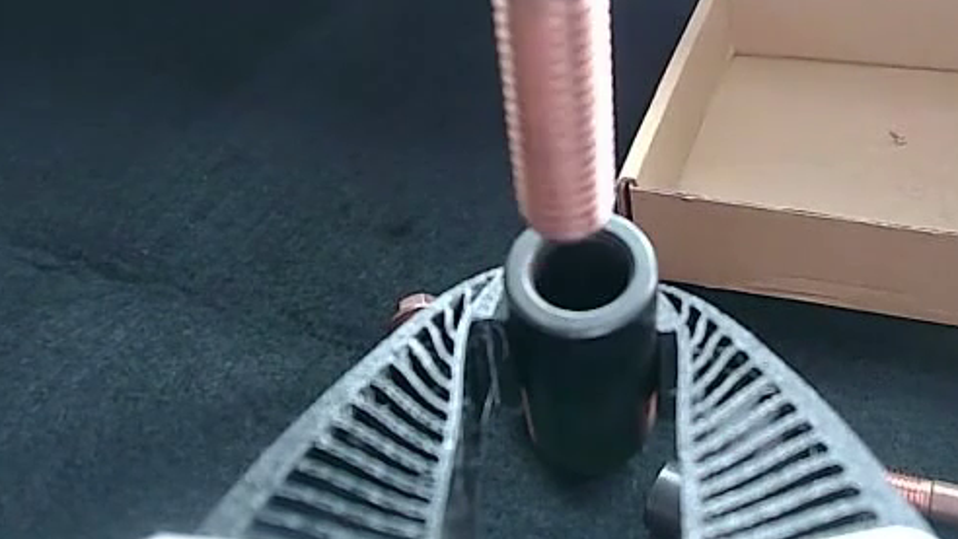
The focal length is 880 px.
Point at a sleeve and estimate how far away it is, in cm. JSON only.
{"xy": [581, 384], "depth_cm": 11.4}
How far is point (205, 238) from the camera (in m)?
0.338
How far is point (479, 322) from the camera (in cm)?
11.5
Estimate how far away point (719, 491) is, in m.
0.091
